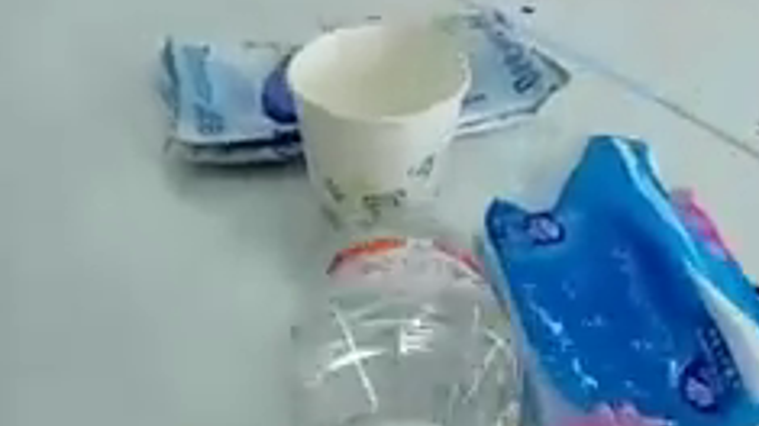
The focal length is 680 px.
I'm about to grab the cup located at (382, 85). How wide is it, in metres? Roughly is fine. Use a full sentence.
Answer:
The physical width of the cup located at (382, 85) comes out to 0.07 metres.
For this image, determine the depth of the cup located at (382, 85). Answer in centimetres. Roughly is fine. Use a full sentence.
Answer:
The z-distance from the camera to the cup located at (382, 85) is 30 centimetres.
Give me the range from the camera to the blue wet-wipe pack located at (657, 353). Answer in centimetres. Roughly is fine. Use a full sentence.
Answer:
The depth of the blue wet-wipe pack located at (657, 353) is 20 centimetres.
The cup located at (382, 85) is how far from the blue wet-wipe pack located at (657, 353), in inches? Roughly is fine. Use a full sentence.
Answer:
The blue wet-wipe pack located at (657, 353) and the cup located at (382, 85) are 6 inches apart.
